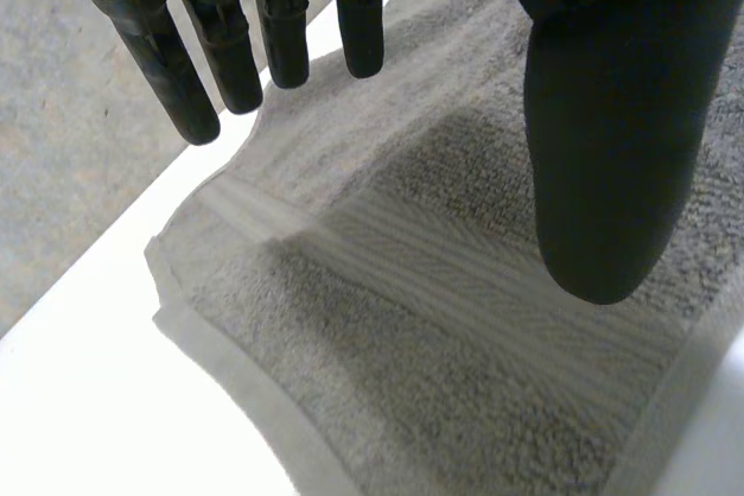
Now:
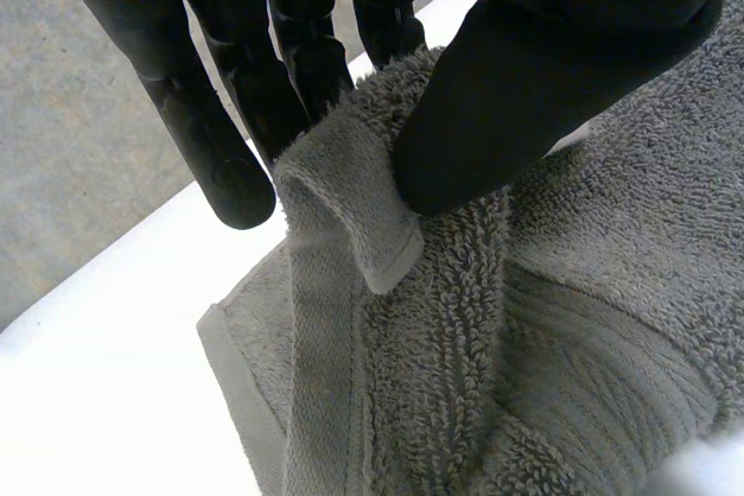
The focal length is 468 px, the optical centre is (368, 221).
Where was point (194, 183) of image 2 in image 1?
[144, 192]
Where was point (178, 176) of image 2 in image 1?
[129, 188]
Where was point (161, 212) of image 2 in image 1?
[117, 226]
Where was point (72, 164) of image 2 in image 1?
[20, 192]
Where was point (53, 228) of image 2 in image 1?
[13, 257]
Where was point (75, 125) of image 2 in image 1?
[15, 153]
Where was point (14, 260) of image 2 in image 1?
out of view
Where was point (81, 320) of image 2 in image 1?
[50, 341]
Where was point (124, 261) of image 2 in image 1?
[85, 278]
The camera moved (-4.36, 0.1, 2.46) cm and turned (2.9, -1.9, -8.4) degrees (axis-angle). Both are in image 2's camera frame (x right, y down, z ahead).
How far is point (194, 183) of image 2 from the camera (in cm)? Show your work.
Match in image 1: (144, 192)
Lens distortion: small
Corrected for the turn = (144, 192) rotated by (-2.9, 1.9, 8.4) degrees = (168, 185)
Parallax in x = 168 - 194 = -26 px
Pixels from centre = 168 - 368 = -200 px
Depth = (focal length × move right - pixels from centre × move ahead) / parallax = (468 × (-4.36) - (-200) × 2.46) / (-26) = (-2040.48 - (-492)) / (-26) = -1548.48 / (-26) = 59.6 cm
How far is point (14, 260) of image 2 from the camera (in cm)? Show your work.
Match in image 1: out of view, so can't triangulate
Depth ≈ 55.6 cm
